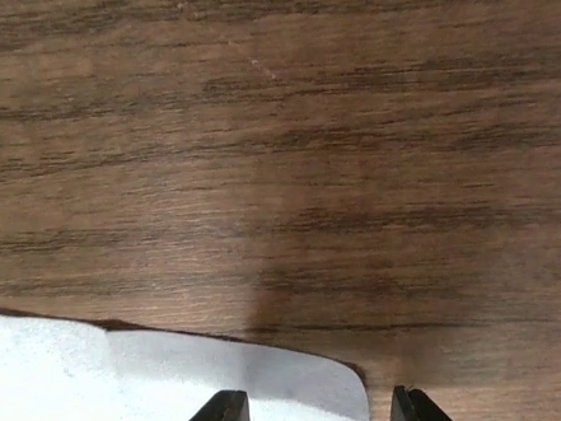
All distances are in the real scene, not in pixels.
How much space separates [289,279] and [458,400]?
0.045m

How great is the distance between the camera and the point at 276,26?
80mm

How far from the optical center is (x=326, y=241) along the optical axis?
92 mm

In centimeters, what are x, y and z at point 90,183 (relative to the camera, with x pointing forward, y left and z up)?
(9.3, 3.5, 0.5)

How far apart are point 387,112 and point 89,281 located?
6.6cm

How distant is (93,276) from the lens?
100 mm

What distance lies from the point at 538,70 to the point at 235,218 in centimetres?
5.7

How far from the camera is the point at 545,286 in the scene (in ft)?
0.294

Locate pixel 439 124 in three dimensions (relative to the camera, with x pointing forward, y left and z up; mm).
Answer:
(82, -27, 14)

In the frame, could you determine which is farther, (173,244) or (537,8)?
(173,244)

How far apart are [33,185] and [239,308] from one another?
4.5 centimetres

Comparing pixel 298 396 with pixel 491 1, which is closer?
pixel 491 1

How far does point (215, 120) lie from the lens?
87 millimetres

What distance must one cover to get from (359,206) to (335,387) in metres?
0.041

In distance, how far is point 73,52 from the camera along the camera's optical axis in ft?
0.281

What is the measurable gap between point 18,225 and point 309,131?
0.195ft

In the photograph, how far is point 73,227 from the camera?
97mm

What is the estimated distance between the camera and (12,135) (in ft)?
0.302

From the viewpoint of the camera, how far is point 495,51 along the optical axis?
7.7 centimetres

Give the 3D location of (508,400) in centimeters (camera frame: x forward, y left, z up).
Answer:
(9.9, -4.8, -4.0)

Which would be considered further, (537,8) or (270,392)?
(270,392)
